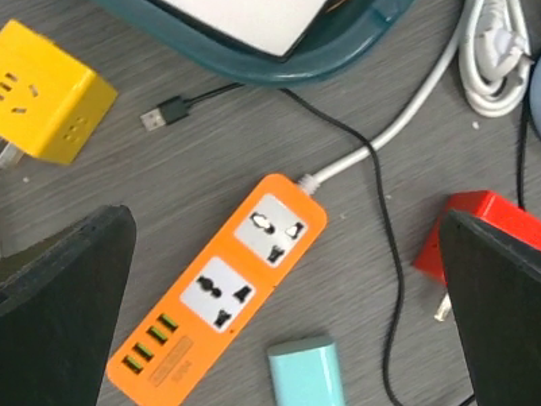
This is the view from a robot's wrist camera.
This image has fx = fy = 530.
Current distance from fingertips to the orange power strip near 217,302? (Unit: cm) Roughly is fine.
Answer: Around 19 centimetres.
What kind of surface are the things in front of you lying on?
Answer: A grey wood-look surface
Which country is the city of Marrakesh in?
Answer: Marrakesh is in Morocco.
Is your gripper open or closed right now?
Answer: My gripper is open, with its two fingers spread wide apart.
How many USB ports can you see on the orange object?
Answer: Four USB ports
